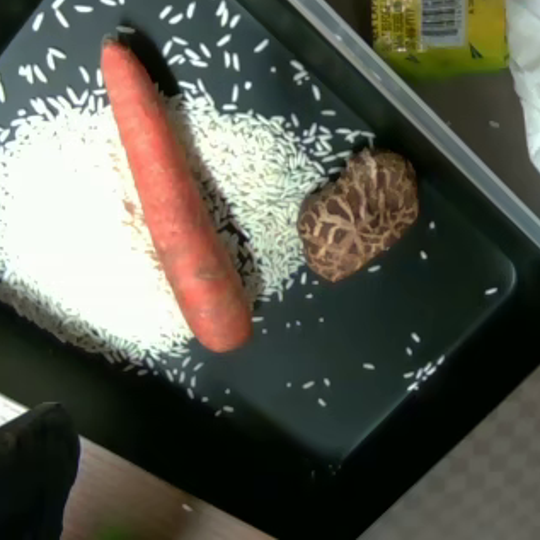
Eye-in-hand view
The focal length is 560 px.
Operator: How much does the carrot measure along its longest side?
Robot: 13.2 cm.
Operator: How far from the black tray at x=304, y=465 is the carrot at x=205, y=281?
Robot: 14.0 cm.
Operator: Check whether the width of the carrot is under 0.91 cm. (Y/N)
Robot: N.
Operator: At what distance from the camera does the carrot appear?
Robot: 22.9 cm.
